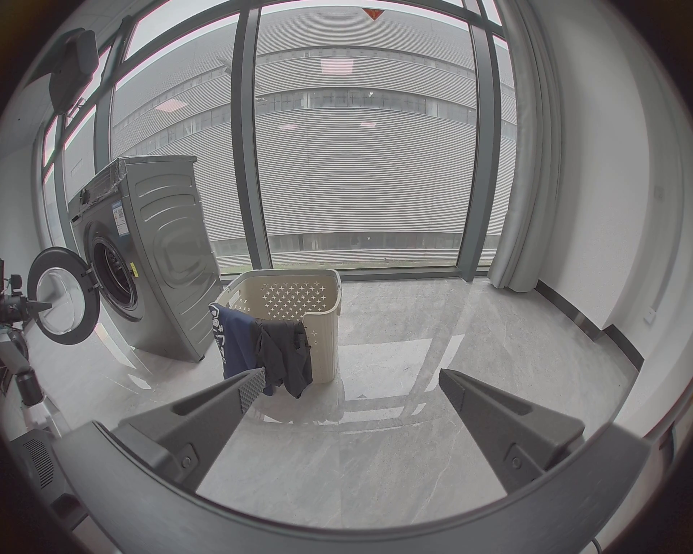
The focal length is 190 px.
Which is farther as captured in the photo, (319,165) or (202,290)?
(319,165)

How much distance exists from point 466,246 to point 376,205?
747 mm

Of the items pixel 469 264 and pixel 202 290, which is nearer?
pixel 202 290

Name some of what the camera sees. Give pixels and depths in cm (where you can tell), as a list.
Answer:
- door (61, 296)
- laundry basket (289, 296): 71.6 cm
- washing machine (159, 245)
- curtain (520, 180)
- blue shirt (230, 346): 45.7 cm
- black garment (285, 357): 46.5 cm

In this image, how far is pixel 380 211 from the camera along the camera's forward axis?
117.0cm

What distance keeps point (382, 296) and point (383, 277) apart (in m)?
0.21

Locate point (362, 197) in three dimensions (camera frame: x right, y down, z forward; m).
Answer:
(0.097, -0.500, 1.119)

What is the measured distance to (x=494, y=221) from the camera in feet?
3.78

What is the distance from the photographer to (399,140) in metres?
0.95

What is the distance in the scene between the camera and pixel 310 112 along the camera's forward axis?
2.770 ft

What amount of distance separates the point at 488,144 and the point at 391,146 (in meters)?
0.64

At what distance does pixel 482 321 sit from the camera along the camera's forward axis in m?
0.89

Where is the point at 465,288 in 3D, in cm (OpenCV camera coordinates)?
(84.9, 8.0, 120.6)

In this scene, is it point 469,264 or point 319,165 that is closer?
point 319,165

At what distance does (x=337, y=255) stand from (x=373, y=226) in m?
0.32

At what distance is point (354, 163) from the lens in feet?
3.32

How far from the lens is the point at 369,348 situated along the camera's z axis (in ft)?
2.57

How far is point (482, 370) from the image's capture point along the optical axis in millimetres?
628
